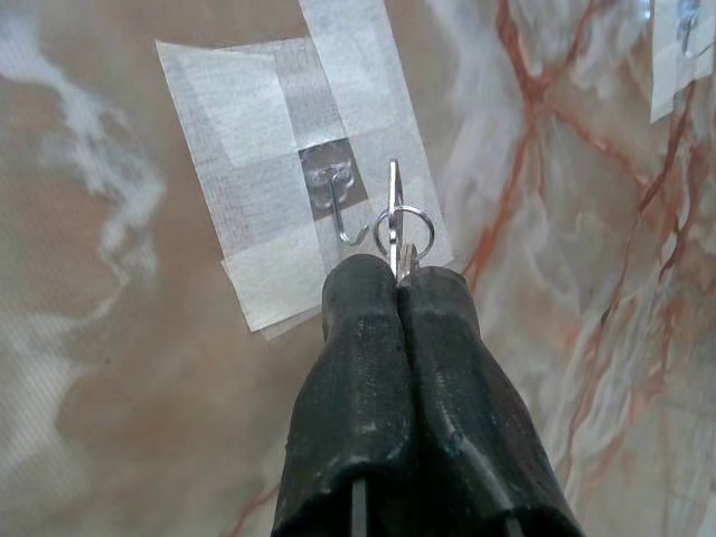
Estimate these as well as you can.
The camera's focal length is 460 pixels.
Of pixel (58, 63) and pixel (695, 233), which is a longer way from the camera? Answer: Pixel (695, 233) is farther.
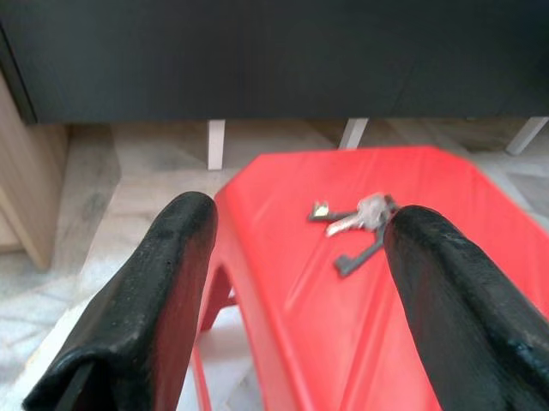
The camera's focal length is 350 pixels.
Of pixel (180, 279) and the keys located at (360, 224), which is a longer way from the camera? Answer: The keys located at (360, 224) is farther.
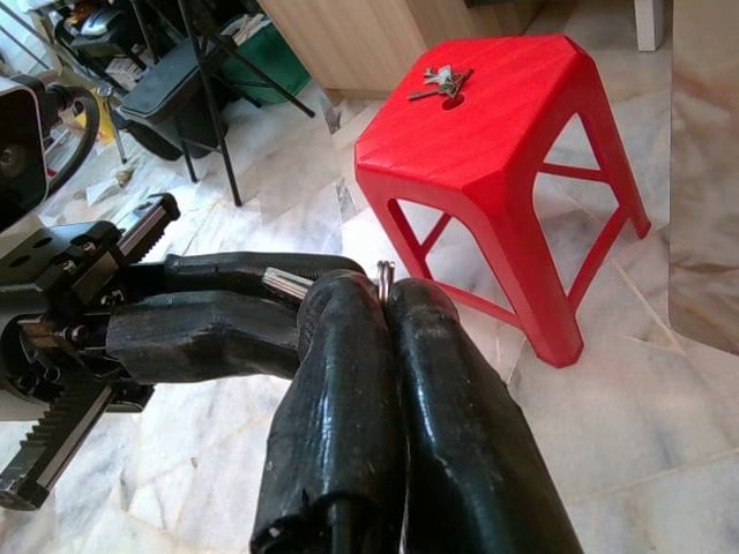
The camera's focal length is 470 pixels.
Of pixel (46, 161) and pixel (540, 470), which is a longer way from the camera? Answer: Pixel (46, 161) is farther.
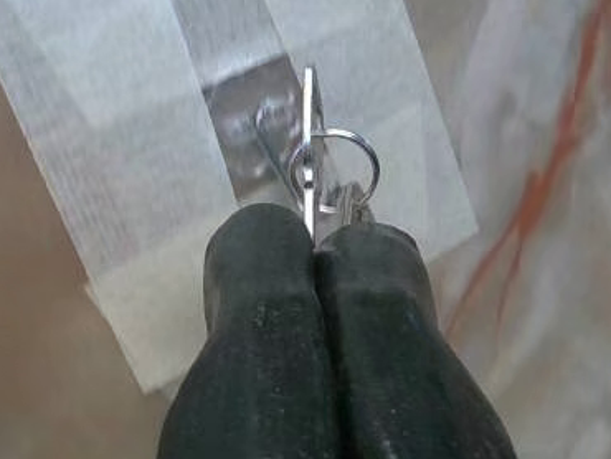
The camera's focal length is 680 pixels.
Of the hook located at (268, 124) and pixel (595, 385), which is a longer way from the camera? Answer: Pixel (595, 385) is farther.
